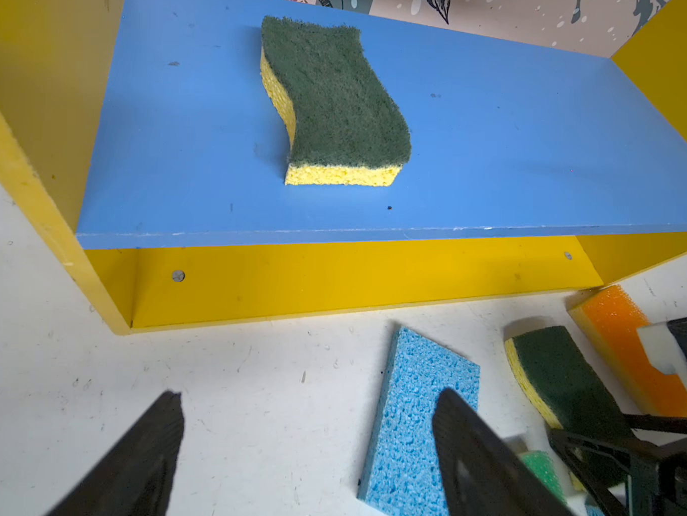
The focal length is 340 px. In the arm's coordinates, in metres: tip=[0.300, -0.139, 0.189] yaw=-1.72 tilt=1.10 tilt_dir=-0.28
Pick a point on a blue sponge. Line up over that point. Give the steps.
Blue sponge: pixel (399, 489)
Where the gripper would land: (239, 443)
Offset right in the image ≈ 0.111 m
Offset up in the image ≈ -0.026 m
Image right, in the arm's axes = (cos(yaw), sin(yaw)) = (cos(-1.72), sin(-1.72)) = (-0.149, -0.989)
Image up, in the arm's axes = (-sin(yaw), cos(yaw)) = (0.989, -0.149)
Move = offset right * image right + offset up * image up = 0.111 * (-0.149, -0.989) + (-0.026) * (0.989, -0.149) = (-0.042, -0.106) m
Goal = tip + move = (0.300, -0.139) + (-0.042, -0.106) = (0.258, -0.245) m
Distance to move = sqrt((-0.042)^2 + (-0.106)^2) = 0.114 m
Already lined up (within 0.02 m)? 0.114 >= 0.02, so no
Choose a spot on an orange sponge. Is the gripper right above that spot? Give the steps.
Orange sponge: pixel (607, 317)
Where the gripper would land: (239, 443)
Offset right in the image ≈ 0.367 m
Offset up in the image ≈ 0.101 m
Image right, in the arm's axes = (cos(yaw), sin(yaw)) = (cos(-1.72), sin(-1.72)) = (-0.149, -0.989)
Image up, in the arm's axes = (-sin(yaw), cos(yaw)) = (0.989, -0.149)
Move = offset right * image right + offset up * image up = 0.367 * (-0.149, -0.989) + 0.101 * (0.989, -0.149) = (0.045, -0.378) m
Goal = tip + move = (0.300, -0.139) + (0.045, -0.378) = (0.345, -0.517) m
Distance to move = sqrt(0.045^2 + (-0.378)^2) = 0.381 m
Lined up (within 0.02 m)? 0.381 >= 0.02, so no
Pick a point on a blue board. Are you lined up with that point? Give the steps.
Blue board: pixel (547, 149)
Where the gripper would land: (239, 443)
Offset right in the image ≈ 0.199 m
Offset up in the image ≈ 0.167 m
Image right, in the arm's axes = (cos(yaw), sin(yaw)) = (cos(-1.72), sin(-1.72)) = (-0.149, -0.989)
Image up, in the arm's axes = (-sin(yaw), cos(yaw)) = (0.989, -0.149)
Move = offset right * image right + offset up * image up = 0.199 * (-0.149, -0.989) + 0.167 * (0.989, -0.149) = (0.136, -0.222) m
Goal = tip + move = (0.300, -0.139) + (0.136, -0.222) = (0.436, -0.361) m
Distance to move = sqrt(0.136^2 + (-0.222)^2) = 0.260 m
Lined up (within 0.02 m)? 0.260 >= 0.02, so no
